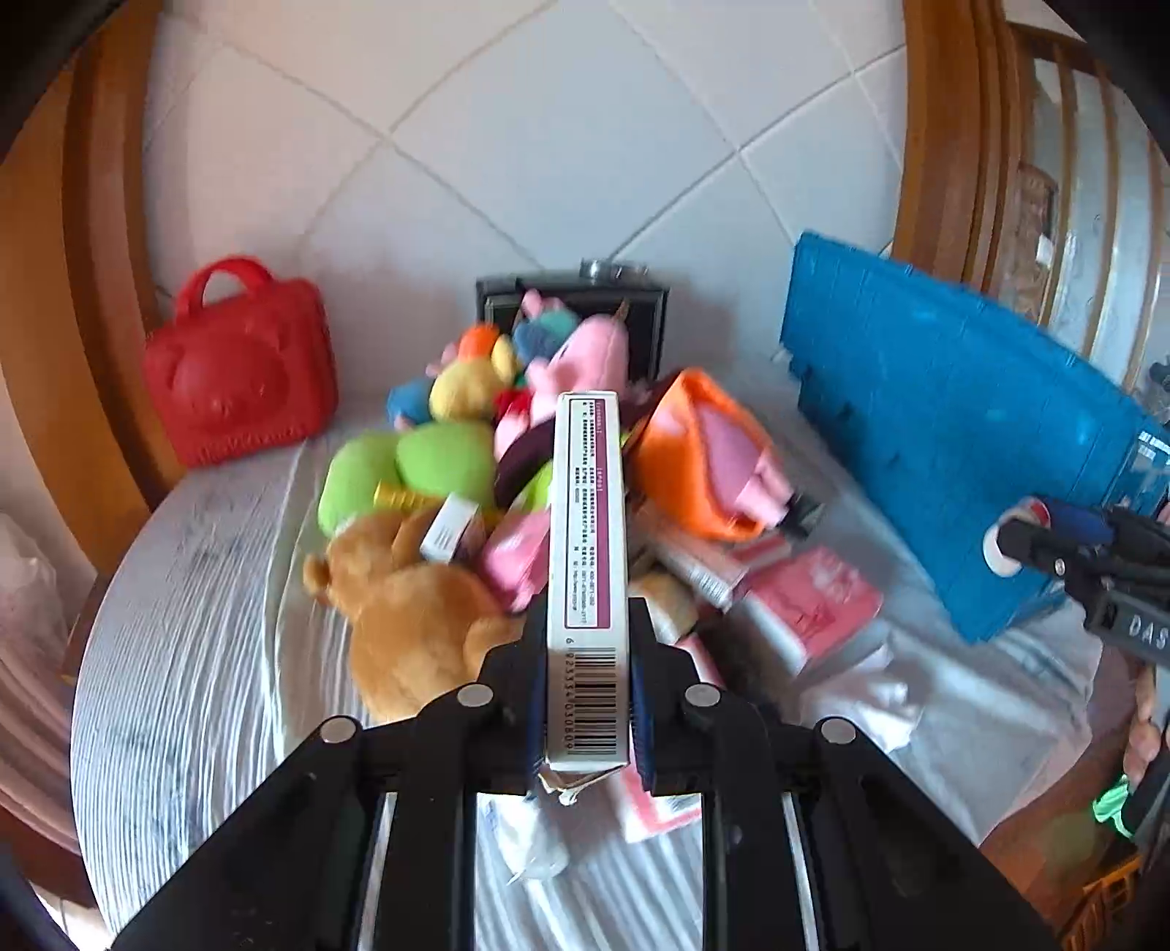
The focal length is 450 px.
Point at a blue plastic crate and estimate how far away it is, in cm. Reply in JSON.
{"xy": [948, 404], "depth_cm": 31.7}
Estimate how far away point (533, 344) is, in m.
0.445
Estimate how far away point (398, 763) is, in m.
0.061
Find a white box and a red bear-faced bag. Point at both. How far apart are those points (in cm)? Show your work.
White box: pixel (586, 737), depth ≈ 8.2 cm
Red bear-faced bag: pixel (241, 374), depth ≈ 45.3 cm
Gap in the image plane ≈ 49.8 cm
Depth gap = 45.3 − 8.2 = 37.1 cm
Total distance = √(gap in the image plane² + depth gap²) = √(49.8² + 37.1²) = 62.1 cm
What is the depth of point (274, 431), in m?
0.528
